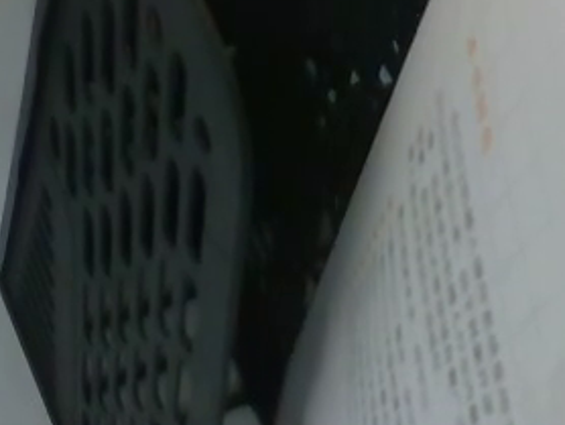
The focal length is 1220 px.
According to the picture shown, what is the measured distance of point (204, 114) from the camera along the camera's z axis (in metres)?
0.234

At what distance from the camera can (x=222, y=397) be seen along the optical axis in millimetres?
274

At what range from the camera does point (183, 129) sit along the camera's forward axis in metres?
0.252

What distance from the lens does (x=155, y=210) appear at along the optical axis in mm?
285

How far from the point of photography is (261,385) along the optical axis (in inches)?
17.73

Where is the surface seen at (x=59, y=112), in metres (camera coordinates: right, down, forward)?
(-0.058, -0.026, 0.325)

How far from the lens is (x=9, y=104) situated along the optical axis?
0.355 m

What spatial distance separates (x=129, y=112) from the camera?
27.8 centimetres

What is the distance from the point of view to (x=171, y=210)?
0.891ft

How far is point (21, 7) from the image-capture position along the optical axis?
12.25 inches
